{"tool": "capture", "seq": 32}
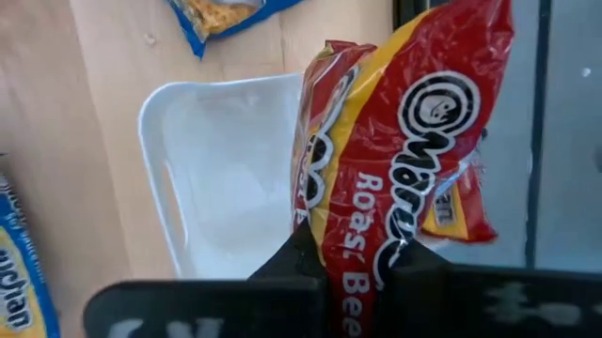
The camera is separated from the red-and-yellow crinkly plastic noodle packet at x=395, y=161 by 6.6 cm.
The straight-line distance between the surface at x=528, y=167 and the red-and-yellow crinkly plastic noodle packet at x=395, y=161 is 36.8 cm.
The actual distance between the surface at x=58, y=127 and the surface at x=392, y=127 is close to 23.8 cm.
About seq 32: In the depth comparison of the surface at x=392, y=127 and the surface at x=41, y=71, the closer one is the surface at x=392, y=127.
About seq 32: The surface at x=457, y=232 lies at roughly 19.3 cm from the camera.
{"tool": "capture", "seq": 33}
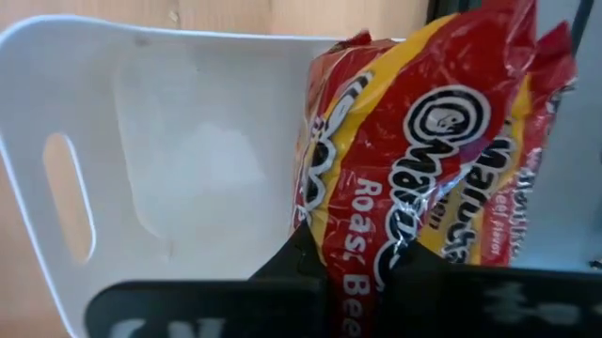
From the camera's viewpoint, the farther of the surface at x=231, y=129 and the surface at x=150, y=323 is the surface at x=231, y=129.
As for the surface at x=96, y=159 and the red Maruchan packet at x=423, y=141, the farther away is the surface at x=96, y=159.
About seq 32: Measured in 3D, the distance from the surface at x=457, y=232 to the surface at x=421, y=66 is 16.3 cm.
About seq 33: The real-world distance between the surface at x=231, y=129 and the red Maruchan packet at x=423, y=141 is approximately 13.9 cm.
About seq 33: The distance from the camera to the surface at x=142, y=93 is 16.6 cm.
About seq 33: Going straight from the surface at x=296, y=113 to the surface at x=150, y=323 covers 16.5 cm.
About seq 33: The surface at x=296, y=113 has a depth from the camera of 19.2 cm.
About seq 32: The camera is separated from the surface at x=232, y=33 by 23.1 cm.
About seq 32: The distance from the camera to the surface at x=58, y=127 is 21.0 cm.
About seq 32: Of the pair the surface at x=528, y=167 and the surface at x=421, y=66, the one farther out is the surface at x=528, y=167.
